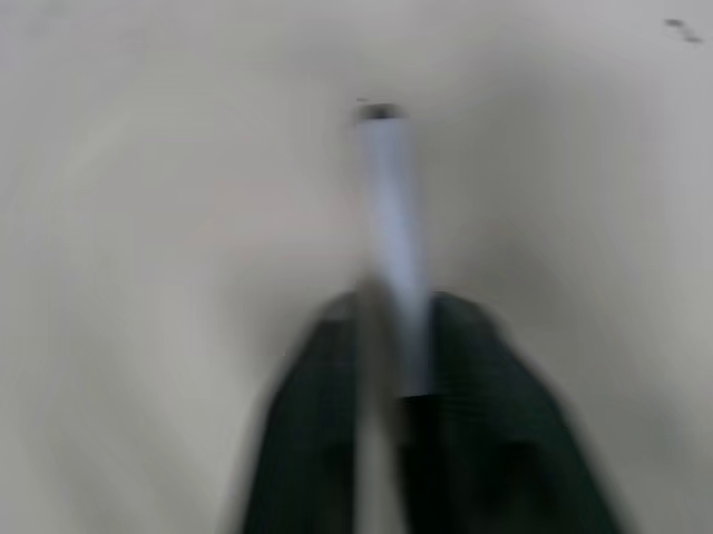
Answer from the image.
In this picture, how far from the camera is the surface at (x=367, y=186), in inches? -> Depth: 3.8 in.
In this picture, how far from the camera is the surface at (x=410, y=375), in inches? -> Depth: 3.5 in.
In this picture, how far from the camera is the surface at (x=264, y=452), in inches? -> Depth: 2.5 in.
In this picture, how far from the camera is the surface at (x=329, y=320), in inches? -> Depth: 3.2 in.
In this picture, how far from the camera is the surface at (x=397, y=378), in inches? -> Depth: 3.6 in.
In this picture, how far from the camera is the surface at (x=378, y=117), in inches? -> Depth: 3.9 in.
